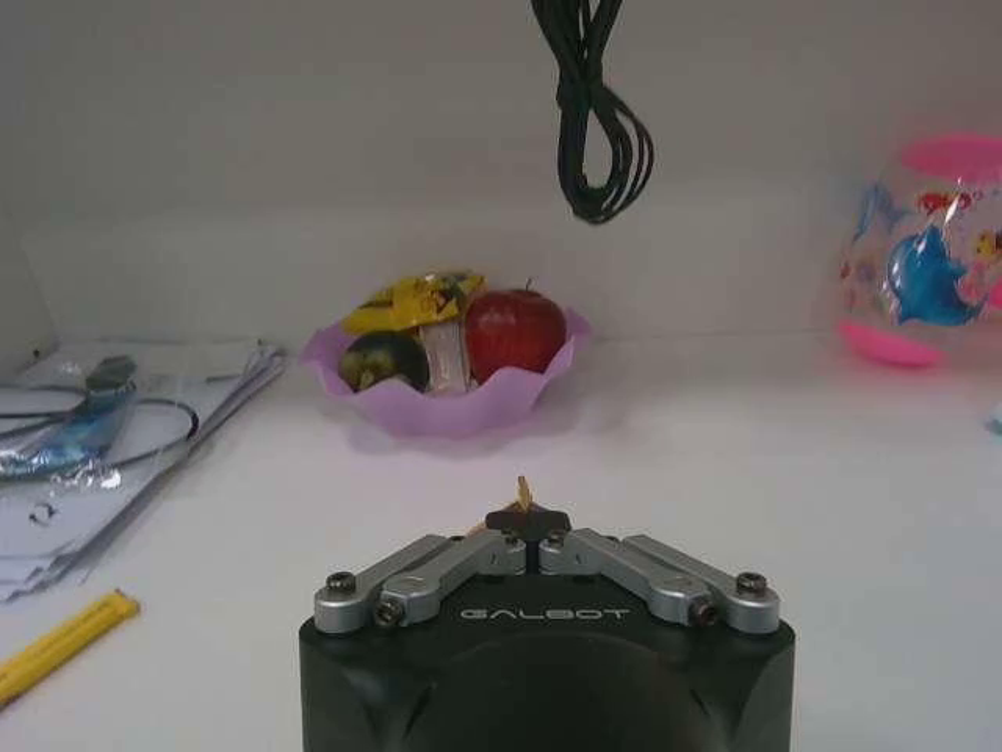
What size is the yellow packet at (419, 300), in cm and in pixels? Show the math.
Real span ≈ 10.4 cm
Opposite edges: (349, 315), (478, 288)
Span in the image = √((478 − 349)² + (315 − 288)²) = 132 px
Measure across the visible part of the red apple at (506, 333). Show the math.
Real span ≈ 7.4 cm
Opposite edges: (465, 341), (564, 323)
Span in the image = √((564 − 465)² + (341 − 323)²) = 101 px
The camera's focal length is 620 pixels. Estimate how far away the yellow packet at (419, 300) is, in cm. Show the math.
Distance = focal length × real span / span in the image = 620 × 10.4 / 132 = 48.8 cm
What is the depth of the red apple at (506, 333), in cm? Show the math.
Distance = focal length × real span / span in the image = 620 × 7.4 / 101 = 45.4 cm
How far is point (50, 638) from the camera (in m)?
0.274
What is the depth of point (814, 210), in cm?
52.8
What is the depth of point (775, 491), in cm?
35.9
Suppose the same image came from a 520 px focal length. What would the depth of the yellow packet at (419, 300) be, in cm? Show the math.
Distance = focal length × real span / span in the image = 520 × 10.4 / 132 = 41.0 cm
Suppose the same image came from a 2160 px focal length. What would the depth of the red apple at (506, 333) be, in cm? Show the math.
Distance = focal length × real span / span in the image = 2160 × 7.4 / 101 = 158.3 cm
